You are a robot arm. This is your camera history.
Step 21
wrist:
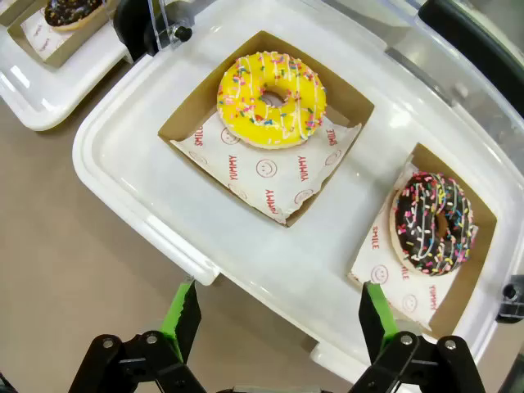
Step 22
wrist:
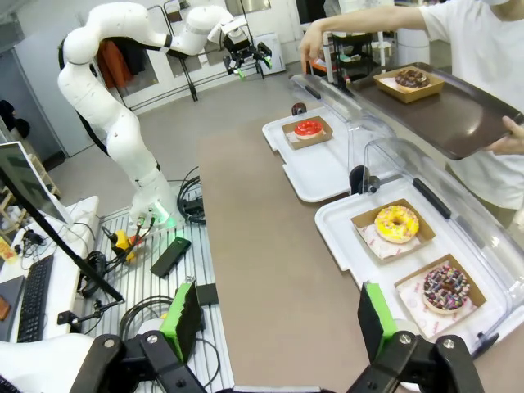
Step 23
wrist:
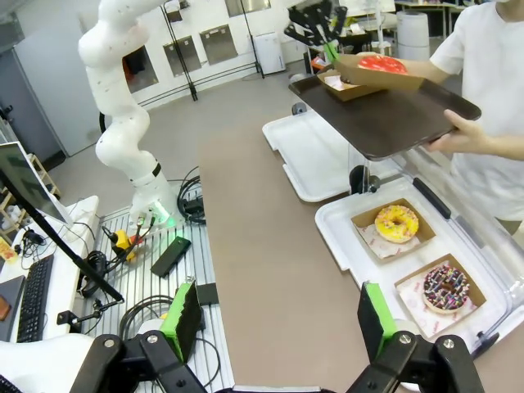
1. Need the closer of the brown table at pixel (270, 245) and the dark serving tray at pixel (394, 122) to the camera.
The dark serving tray
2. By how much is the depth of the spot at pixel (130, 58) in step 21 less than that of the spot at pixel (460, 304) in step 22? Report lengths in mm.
159 millimeters
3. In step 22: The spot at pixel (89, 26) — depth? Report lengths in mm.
643 millimeters
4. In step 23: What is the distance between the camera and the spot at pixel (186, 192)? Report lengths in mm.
1100 millimeters
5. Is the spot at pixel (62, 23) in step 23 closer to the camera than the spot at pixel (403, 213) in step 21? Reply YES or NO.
NO
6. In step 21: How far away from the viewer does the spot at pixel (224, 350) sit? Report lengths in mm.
230 millimeters
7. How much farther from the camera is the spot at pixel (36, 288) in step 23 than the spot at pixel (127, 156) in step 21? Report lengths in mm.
580 millimeters
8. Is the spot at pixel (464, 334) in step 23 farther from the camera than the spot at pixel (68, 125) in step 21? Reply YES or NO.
YES
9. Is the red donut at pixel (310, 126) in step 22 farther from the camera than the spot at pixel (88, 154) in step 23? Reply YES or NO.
NO
